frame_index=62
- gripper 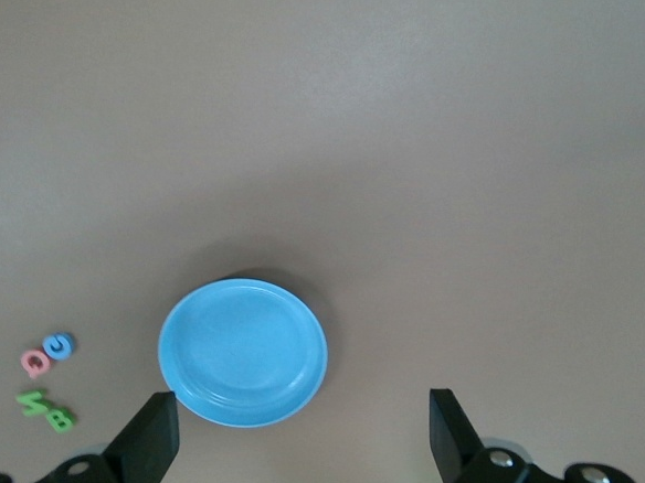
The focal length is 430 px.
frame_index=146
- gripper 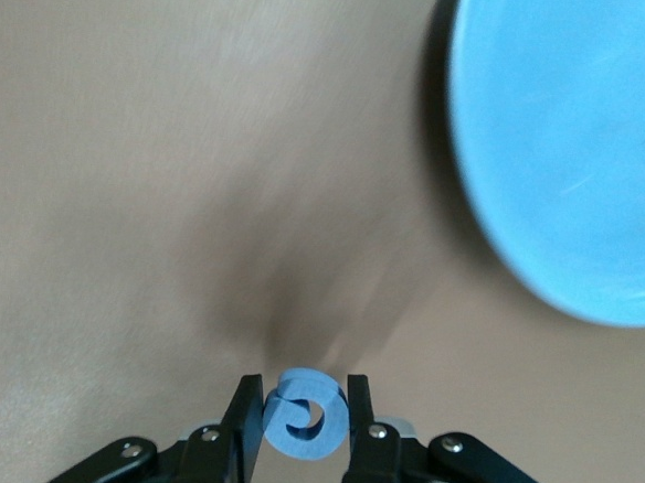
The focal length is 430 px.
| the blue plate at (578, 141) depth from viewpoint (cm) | 17.6 |
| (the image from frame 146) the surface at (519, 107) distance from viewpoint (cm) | 16.8 |
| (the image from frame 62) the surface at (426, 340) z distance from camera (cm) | 53.6 |
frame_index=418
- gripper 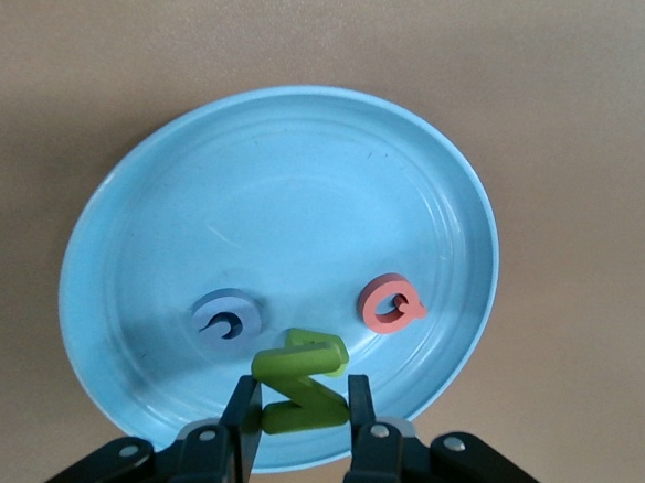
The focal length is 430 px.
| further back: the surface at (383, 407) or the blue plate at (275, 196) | surface at (383, 407) |
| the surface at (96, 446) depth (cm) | 22.8 |
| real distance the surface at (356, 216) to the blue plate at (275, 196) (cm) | 4.0 |
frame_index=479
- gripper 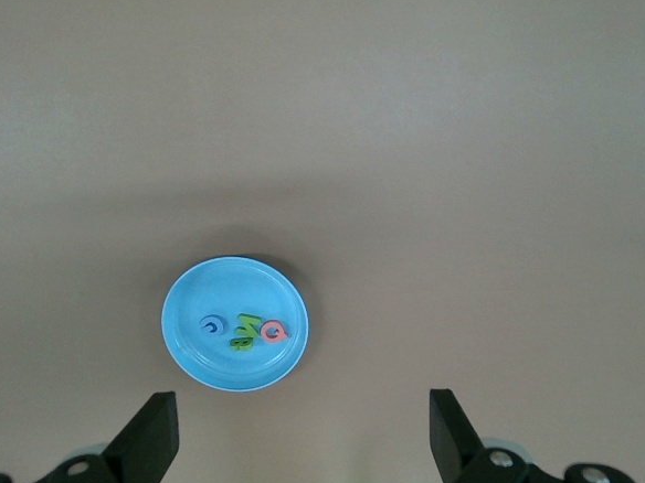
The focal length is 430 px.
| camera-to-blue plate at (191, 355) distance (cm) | 60.8 |
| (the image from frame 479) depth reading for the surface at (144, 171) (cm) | 56.0 |
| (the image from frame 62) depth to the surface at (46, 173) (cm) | 47.5 |
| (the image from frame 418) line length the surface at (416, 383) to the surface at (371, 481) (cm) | 16.0 |
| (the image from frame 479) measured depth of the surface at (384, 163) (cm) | 55.3 |
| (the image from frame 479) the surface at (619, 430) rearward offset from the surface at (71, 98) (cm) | 9.9 |
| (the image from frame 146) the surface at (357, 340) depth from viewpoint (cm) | 17.9 |
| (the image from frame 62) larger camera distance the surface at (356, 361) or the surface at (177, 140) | surface at (356, 361) |
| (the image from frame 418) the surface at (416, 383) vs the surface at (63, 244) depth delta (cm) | 5.4 |
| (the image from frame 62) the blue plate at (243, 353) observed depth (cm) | 53.2 |
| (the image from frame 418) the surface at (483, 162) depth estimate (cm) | 21.5 |
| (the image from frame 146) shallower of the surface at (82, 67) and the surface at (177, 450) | surface at (177, 450) |
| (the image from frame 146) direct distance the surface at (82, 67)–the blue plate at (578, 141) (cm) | 19.1 |
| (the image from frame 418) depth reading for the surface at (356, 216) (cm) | 20.7 |
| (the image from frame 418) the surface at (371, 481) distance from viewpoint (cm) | 8.9 |
